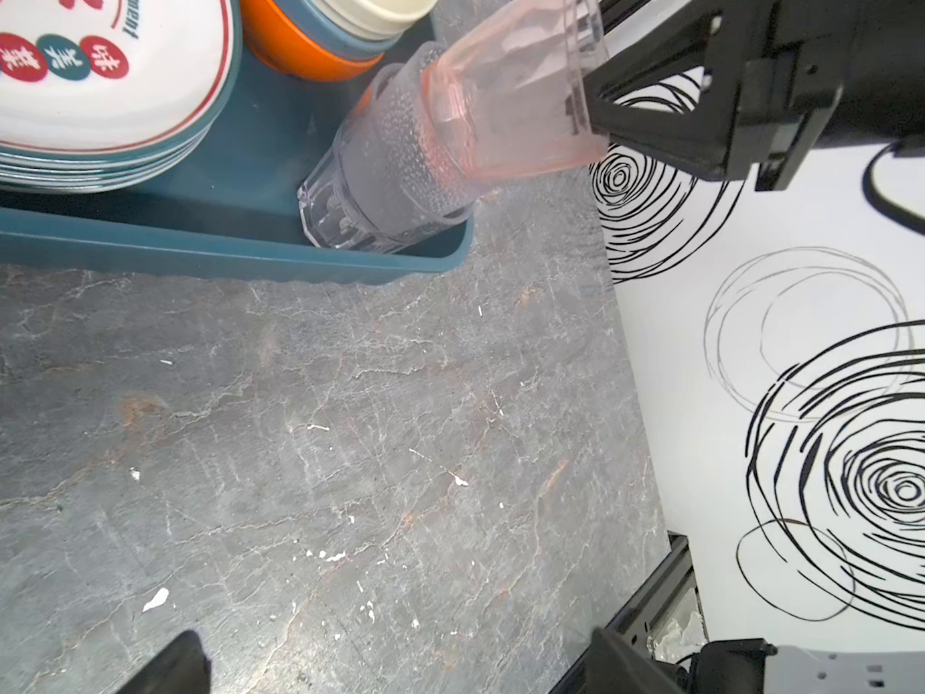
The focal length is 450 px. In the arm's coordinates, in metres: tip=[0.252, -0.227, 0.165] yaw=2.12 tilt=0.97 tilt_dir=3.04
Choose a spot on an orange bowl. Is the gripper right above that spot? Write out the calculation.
Orange bowl: pixel (285, 49)
Where the gripper would land: (163, 580)
Offset right in the picture ≈ 0.019 m
Offset up in the picture ≈ 0.264 m
Picture right, in the arm's axes = (cos(yaw), sin(yaw)) = (cos(2.12), sin(2.12)) = (-0.522, 0.853)
Picture up, in the arm's axes = (-sin(yaw), cos(yaw)) = (-0.853, -0.522)
Move = offset right × picture right + offset up × picture up = 0.019 × (-0.522, 0.853) + 0.264 × (-0.853, -0.522) = (-0.235, -0.122) m
Goal = tip + move = (0.252, -0.227) + (-0.235, -0.122) = (0.017, -0.349) m
Distance to move = √((-0.235)² + (-0.122)²) = 0.265 m
Lined up (within 0.02 m)? 0.265 ≥ 0.02, so no
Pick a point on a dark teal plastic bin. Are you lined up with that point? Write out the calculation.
Dark teal plastic bin: pixel (258, 164)
Where the gripper would land: (163, 580)
Offset right in the picture ≈ 0.026 m
Offset up in the picture ≈ 0.223 m
Picture right, in the arm's axes = (cos(yaw), sin(yaw)) = (cos(2.12), sin(2.12)) = (-0.522, 0.853)
Picture up, in the arm's axes = (-sin(yaw), cos(yaw)) = (-0.853, -0.522)
Move = offset right × picture right + offset up × picture up = 0.026 × (-0.522, 0.853) + 0.223 × (-0.853, -0.522) = (-0.204, -0.094) m
Goal = tip + move = (0.252, -0.227) + (-0.204, -0.094) = (0.048, -0.321) m
Distance to move = √((-0.204)² + (-0.094)²) = 0.225 m
Lined up (within 0.02 m)? 0.225 ≥ 0.02, so no
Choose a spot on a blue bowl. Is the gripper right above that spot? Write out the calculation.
Blue bowl: pixel (357, 49)
Where the gripper would land: (163, 580)
Offset right in the picture ≈ 0.049 m
Offset up in the picture ≈ 0.266 m
Picture right, in the arm's axes = (cos(yaw), sin(yaw)) = (cos(2.12), sin(2.12)) = (-0.522, 0.853)
Picture up, in the arm's axes = (-sin(yaw), cos(yaw)) = (-0.853, -0.522)
Move = offset right × picture right + offset up × picture up = 0.049 × (-0.522, 0.853) + 0.266 × (-0.853, -0.522) = (-0.252, -0.097) m
Goal = tip + move = (0.252, -0.227) + (-0.252, -0.097) = (0.000, -0.324) m
Distance to move = √((-0.252)² + (-0.097)²) = 0.270 m
Lined up (within 0.02 m)? 0.270 ≥ 0.02, so no
